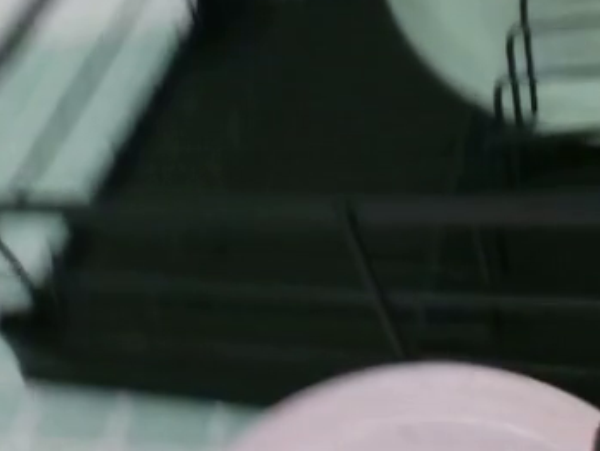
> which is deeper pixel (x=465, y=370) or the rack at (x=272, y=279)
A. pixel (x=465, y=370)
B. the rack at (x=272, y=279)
B
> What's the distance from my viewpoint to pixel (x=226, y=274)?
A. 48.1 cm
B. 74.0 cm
A
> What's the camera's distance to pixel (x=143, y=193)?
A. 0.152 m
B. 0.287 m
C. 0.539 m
C
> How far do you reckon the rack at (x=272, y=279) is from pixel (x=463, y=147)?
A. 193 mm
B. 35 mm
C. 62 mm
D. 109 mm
D
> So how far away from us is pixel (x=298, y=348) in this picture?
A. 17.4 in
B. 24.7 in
A
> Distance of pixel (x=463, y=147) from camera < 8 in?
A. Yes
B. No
B
